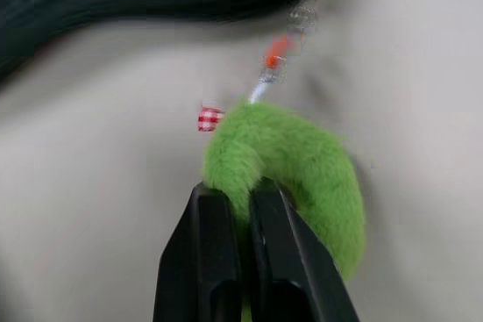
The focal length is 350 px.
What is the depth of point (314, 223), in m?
0.094
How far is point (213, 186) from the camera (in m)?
0.083
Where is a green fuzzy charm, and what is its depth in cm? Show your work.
Pixel: (299, 168)
Edges: (210, 141), (365, 219)
Size in the image = √((365 - 210)² + (219 - 141)²) = 174 px
Physical size ≈ 4.8 cm
Distance from the camera = focal length · physical size / size in the image = 350 · 4.8 / 174 = 9.7 cm
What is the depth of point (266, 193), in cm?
7.8
